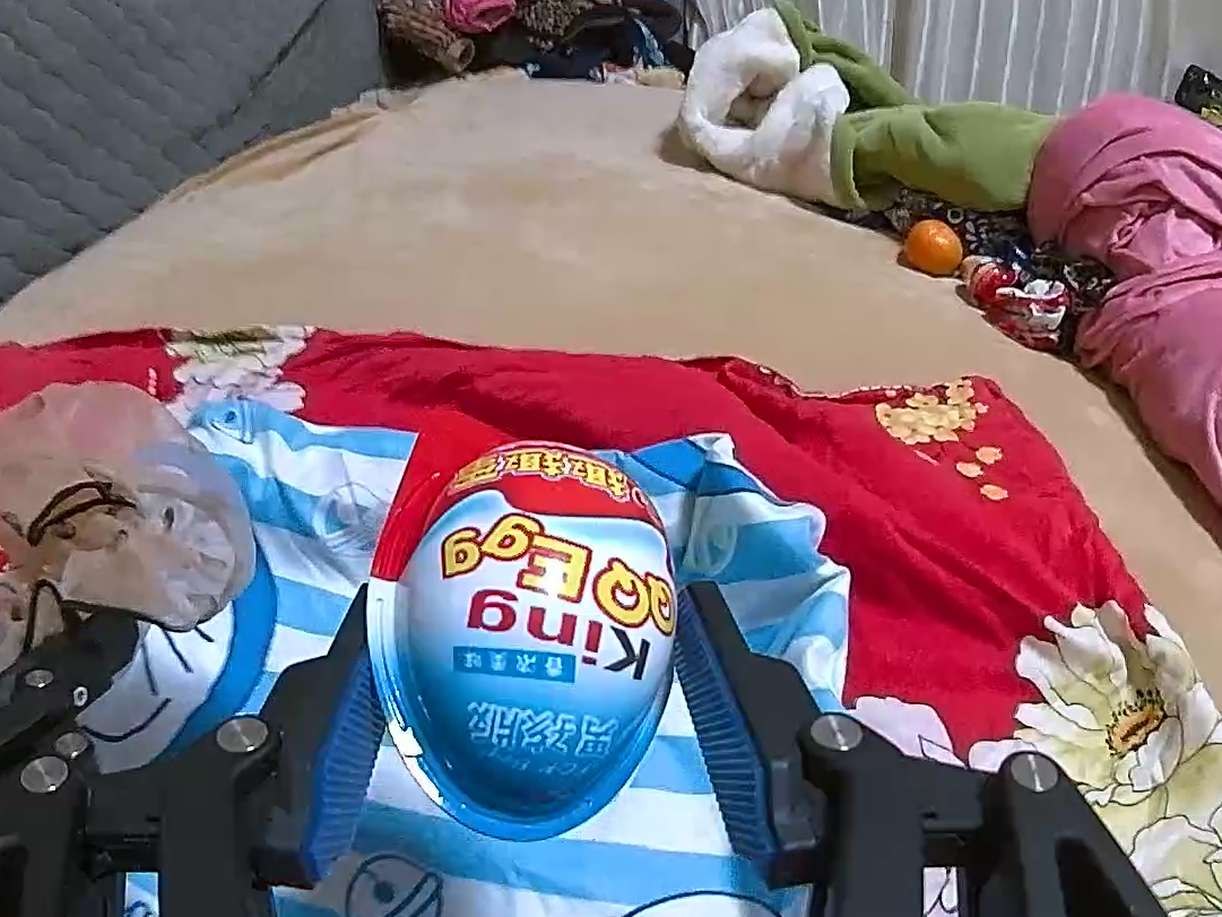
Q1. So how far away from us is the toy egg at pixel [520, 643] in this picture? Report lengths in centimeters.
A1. approximately 8.6 cm

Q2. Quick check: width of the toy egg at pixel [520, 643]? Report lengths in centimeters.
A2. approximately 4.4 cm

